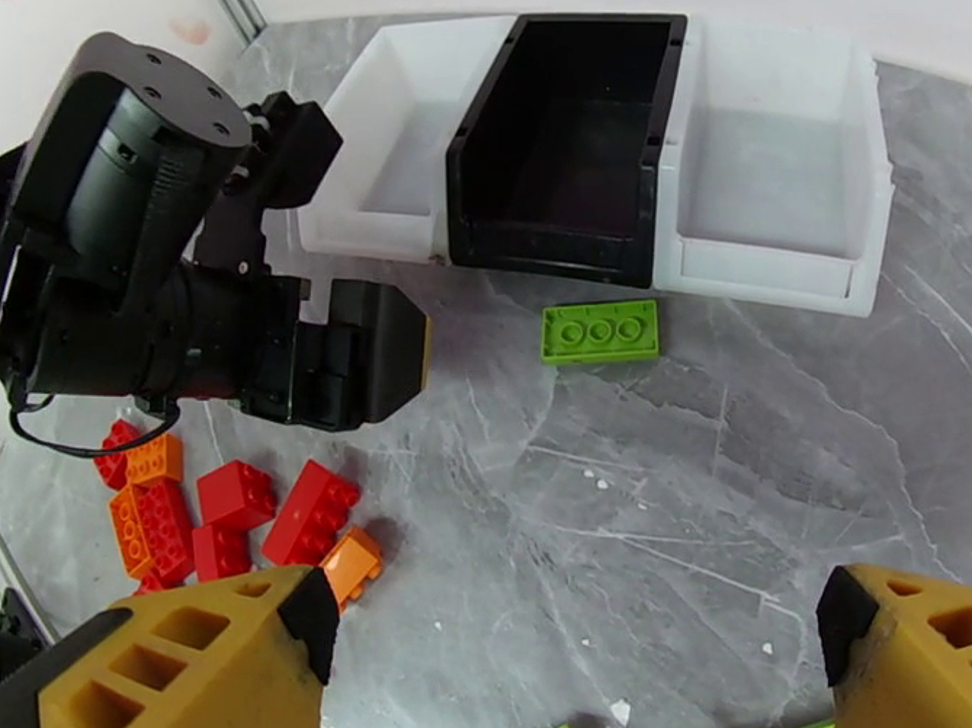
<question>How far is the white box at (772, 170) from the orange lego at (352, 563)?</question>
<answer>34.5 centimetres.</answer>
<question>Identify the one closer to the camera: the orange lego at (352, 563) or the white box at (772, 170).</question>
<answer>The orange lego.</answer>
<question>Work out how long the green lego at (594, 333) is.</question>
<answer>6.4 centimetres.</answer>
